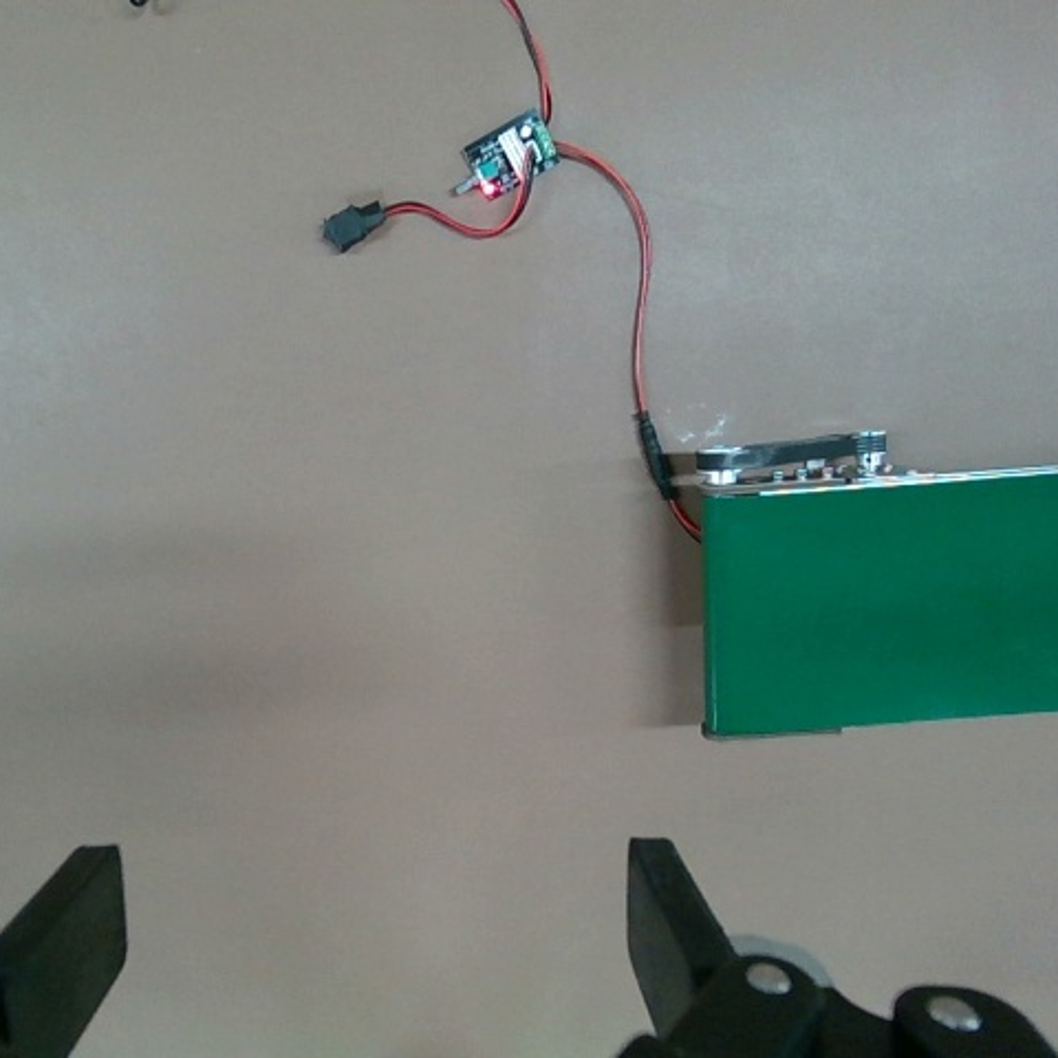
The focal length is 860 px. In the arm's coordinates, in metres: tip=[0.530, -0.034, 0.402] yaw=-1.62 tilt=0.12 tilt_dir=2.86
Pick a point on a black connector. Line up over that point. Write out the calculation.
Black connector: at (351, 225)
Where the gripper would land: (436, 504)
Error right in the picture ≈ -0.049 m
Error up in the picture ≈ 0.175 m
Picture right, in the arm's axes = (cos(yaw), sin(yaw)) = (cos(-1.62), sin(-1.62)) = (-0.049, -0.999)
Picture up, in the arm's axes = (-sin(yaw), cos(yaw)) = (0.999, -0.049)
Move = error right * picture right + error up * picture up = -0.049 * (-0.049, -0.999) + 0.175 * (0.999, -0.049) = (0.177, 0.040) m
New position = tip + move = (0.530, -0.034) + (0.177, 0.040) = (0.707, 0.006) m
Length of the move = sqrt(0.177^2 + 0.040^2) = 0.181 m
Lined up to begin with (within 0.02 m)? 0.181 >= 0.02, so no
